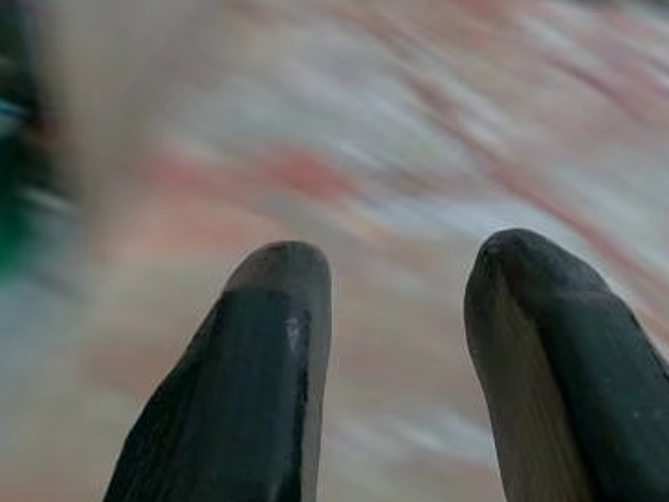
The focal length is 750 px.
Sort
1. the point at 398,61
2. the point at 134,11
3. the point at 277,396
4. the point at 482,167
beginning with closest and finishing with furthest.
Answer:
1. the point at 277,396
2. the point at 482,167
3. the point at 398,61
4. the point at 134,11

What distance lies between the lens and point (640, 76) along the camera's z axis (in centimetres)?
54.6

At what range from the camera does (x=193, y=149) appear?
41.5 centimetres

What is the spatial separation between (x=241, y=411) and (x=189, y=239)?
300 mm

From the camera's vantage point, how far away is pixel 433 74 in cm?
50.9

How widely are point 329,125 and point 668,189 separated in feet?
0.662

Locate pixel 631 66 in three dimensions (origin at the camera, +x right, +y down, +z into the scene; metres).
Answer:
(0.229, -0.142, 0.558)

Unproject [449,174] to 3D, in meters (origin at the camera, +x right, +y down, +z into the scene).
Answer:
(0.065, -0.043, 0.413)

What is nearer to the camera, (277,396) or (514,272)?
(277,396)

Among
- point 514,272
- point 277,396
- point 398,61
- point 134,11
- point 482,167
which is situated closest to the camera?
point 277,396

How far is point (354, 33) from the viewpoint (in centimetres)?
55.1

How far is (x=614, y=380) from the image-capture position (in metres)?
0.066

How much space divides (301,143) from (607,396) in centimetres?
37.2

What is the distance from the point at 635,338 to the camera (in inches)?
2.86

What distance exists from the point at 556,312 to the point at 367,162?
0.347 meters

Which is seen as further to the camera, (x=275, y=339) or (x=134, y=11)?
(x=134, y=11)

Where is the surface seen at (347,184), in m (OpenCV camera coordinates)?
(0.007, -0.036, 0.399)

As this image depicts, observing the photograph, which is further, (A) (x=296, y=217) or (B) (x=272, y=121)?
(B) (x=272, y=121)

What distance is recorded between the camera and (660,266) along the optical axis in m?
0.367

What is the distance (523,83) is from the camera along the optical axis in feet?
1.678

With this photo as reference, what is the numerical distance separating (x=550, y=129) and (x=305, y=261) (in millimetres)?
407

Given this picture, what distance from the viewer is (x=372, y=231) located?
36.8 cm
